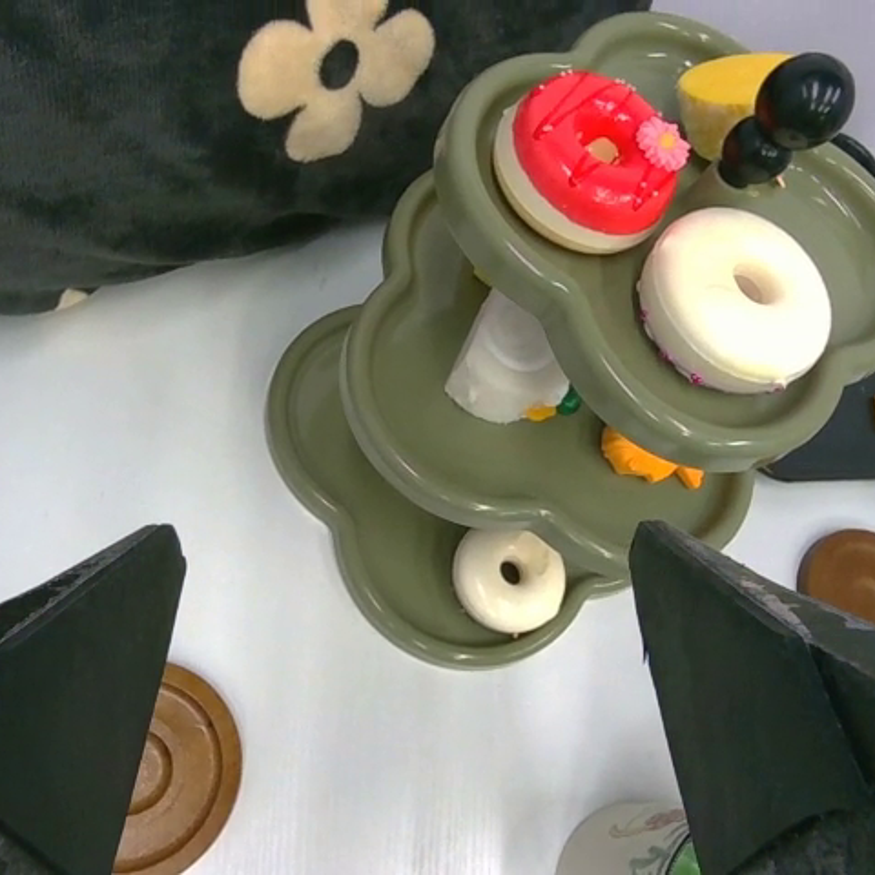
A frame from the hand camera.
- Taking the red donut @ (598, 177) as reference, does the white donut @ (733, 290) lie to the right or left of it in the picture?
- Right
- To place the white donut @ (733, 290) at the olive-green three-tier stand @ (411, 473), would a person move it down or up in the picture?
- Down
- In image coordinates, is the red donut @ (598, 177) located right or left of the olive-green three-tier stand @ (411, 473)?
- Right
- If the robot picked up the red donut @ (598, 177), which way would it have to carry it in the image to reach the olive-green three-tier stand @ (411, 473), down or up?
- Down
